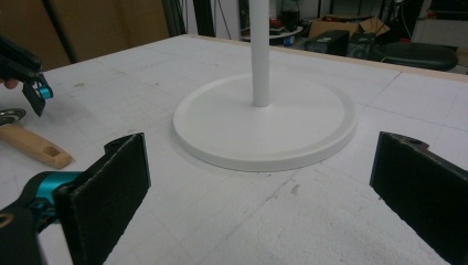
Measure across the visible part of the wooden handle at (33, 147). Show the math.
Real size ≈ 2.2 cm
Edges: (29, 155), (39, 136)
Size in pixels = √((39 − 29)² + (155 − 136)²) = 21 px
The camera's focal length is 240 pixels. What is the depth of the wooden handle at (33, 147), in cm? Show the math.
Depth = focal length × real size / size in pixels = 240 × 2.2 / 21 = 25.1 cm
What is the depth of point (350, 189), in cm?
17.6
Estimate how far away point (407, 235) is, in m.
0.142
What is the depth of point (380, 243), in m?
0.140
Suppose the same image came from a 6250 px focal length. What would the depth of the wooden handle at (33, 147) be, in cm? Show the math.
Depth = focal length × real size / size in pixels = 6250 × 2.2 / 21 = 654.8 cm
